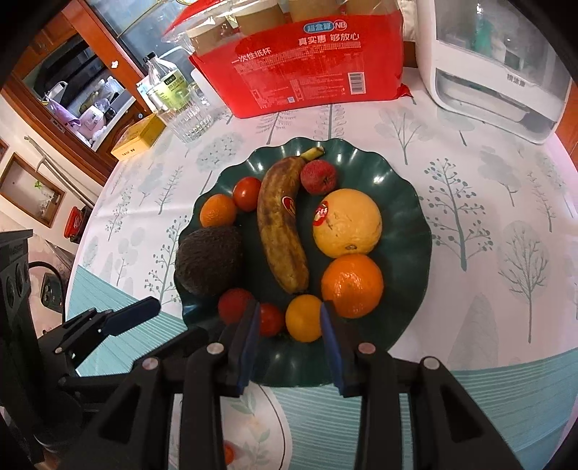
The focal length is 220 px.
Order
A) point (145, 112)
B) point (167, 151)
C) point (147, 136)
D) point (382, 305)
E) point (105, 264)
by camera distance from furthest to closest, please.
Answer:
point (145, 112), point (147, 136), point (167, 151), point (105, 264), point (382, 305)

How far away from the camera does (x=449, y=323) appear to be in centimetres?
14.2

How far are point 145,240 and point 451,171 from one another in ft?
1.386

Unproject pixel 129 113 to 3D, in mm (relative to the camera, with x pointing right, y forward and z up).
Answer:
(-1087, 990, 918)

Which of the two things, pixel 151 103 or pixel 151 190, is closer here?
pixel 151 190

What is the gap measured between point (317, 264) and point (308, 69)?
0.823 ft

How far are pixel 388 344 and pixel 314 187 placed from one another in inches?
5.81

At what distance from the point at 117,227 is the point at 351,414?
46.6 centimetres

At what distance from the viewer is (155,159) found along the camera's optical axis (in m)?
0.377

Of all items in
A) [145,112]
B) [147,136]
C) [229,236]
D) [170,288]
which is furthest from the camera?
[145,112]

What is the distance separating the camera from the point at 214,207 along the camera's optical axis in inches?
8.15

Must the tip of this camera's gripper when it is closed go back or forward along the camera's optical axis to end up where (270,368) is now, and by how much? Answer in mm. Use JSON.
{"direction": "forward", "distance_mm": 27}

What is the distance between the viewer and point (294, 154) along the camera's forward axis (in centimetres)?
22.6

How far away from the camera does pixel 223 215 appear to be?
0.208 meters

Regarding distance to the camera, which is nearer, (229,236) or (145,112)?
(229,236)

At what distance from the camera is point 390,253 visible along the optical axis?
16.5 cm

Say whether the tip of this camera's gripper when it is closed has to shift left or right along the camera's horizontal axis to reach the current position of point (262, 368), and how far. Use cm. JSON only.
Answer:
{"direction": "left", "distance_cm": 2.3}

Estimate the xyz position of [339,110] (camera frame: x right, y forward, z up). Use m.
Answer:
(0.072, 0.269, 0.200)

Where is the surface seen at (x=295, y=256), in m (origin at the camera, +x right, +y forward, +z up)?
(0.004, 0.166, -0.006)

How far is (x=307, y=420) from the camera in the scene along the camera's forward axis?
0.146 metres

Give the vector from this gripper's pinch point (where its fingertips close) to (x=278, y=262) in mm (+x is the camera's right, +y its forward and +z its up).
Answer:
(-9, 37, 26)

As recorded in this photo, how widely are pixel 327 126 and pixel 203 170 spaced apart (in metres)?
0.191

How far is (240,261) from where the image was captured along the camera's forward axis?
0.601ft

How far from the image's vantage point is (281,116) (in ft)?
0.978

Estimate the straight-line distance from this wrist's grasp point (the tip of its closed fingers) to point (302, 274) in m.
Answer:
0.039

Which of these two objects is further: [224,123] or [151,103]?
[151,103]

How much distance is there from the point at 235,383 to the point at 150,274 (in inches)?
10.14
